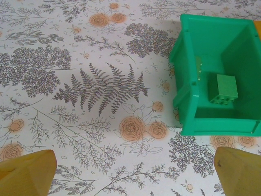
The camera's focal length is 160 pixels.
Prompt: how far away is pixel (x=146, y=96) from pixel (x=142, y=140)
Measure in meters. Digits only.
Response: 0.074

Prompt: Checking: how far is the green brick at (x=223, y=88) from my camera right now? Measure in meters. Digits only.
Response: 0.254

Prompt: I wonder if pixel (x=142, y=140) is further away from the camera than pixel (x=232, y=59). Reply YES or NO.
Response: NO

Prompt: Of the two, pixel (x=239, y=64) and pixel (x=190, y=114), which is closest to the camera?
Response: pixel (x=190, y=114)

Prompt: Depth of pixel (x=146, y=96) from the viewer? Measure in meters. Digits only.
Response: 0.275

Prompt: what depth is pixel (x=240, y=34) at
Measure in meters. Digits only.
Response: 0.265

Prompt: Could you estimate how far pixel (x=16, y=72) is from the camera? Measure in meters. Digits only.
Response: 0.273

